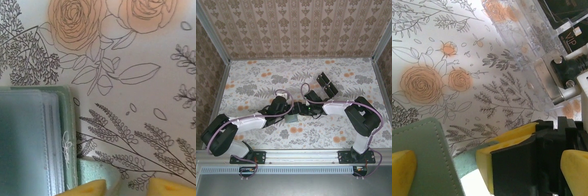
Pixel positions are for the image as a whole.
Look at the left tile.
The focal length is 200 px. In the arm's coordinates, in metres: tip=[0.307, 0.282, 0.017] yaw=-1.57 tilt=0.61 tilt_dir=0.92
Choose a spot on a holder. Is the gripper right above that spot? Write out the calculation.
Holder: at (20, 143)
Spot straight below the gripper: (134, 184)
Error right in the picture: about -0.057 m
Error up in the picture: about 0.019 m
Picture right, in the arm's axes = (cos(yaw), sin(yaw)) = (cos(-1.57), sin(-1.57)) = (0.001, -1.000)
Picture up, in the arm's axes = (-sin(yaw), cos(yaw)) = (1.000, 0.001)
Move = error right * picture right + error up * picture up = -0.057 * (0.001, -1.000) + 0.019 * (1.000, 0.001) = (0.019, 0.057) m
Goal = tip + move = (0.307, 0.282) + (0.019, 0.057) = (0.326, 0.339) m
Distance to move = sqrt(0.019^2 + 0.057^2) = 0.060 m
Lined up (within 0.02 m)? 0.060 >= 0.02, so no
